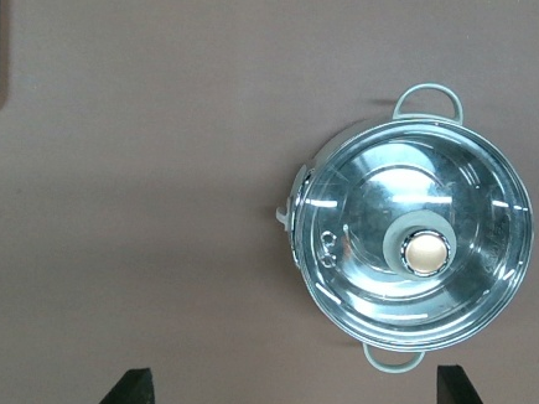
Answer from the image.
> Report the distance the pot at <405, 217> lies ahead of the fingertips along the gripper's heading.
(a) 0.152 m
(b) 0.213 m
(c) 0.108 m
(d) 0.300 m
d
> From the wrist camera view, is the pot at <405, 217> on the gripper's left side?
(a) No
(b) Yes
a
